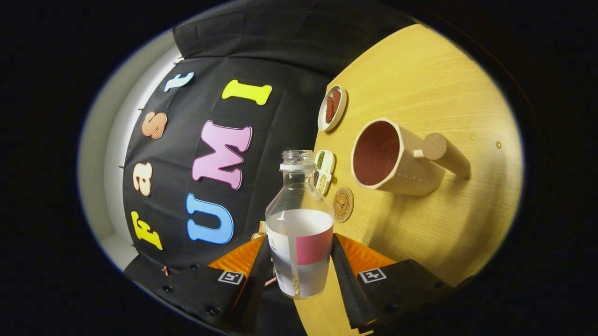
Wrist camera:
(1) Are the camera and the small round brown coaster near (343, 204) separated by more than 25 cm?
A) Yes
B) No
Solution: A
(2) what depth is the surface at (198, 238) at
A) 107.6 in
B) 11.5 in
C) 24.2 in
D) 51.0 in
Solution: C
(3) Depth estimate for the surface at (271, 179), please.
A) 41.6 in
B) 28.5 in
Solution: B
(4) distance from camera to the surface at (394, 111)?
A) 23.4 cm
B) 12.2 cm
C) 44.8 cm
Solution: A
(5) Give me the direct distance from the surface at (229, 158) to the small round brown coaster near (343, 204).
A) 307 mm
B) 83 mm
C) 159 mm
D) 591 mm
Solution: D
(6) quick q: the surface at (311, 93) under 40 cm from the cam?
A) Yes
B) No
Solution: B
